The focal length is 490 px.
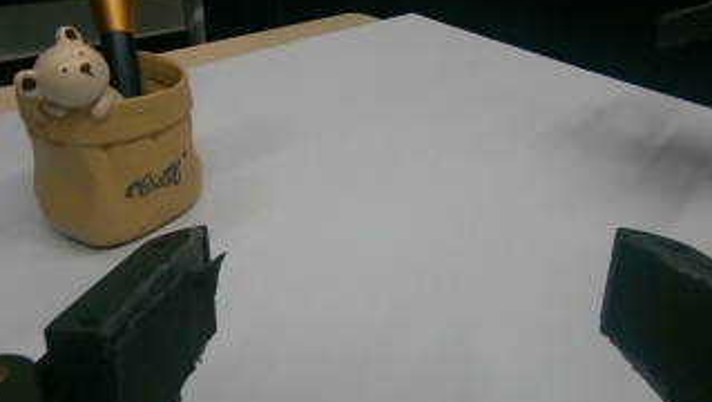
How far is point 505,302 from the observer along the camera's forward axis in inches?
9.92

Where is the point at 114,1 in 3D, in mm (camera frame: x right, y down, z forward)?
(-124, -103, 256)

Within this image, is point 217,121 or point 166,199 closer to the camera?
point 166,199

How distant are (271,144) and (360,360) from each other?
0.200 meters

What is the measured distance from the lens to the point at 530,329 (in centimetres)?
23.8

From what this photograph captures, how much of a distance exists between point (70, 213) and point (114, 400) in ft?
0.697

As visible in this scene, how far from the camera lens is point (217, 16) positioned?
2.216 meters

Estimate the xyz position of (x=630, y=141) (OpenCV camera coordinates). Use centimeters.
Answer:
(24.5, -5.3, 42.7)

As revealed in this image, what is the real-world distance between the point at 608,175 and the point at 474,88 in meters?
0.170

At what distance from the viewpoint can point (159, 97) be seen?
23.8cm

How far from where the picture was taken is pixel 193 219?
285 millimetres

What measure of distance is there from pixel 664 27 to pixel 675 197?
130 millimetres

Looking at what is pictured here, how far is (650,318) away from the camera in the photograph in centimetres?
8.3

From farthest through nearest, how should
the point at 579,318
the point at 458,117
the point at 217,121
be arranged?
the point at 458,117 > the point at 217,121 > the point at 579,318

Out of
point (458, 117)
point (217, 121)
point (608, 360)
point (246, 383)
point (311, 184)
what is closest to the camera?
point (246, 383)

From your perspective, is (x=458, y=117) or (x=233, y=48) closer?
(x=458, y=117)

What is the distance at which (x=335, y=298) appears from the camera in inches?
9.59

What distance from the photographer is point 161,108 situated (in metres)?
0.241

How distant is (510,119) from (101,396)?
0.429m

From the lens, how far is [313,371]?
207 millimetres

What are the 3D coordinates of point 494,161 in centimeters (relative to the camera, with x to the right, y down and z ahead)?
(10.7, -3.0, 37.3)

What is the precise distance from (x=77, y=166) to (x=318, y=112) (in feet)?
0.709

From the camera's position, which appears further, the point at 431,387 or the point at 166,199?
the point at 166,199
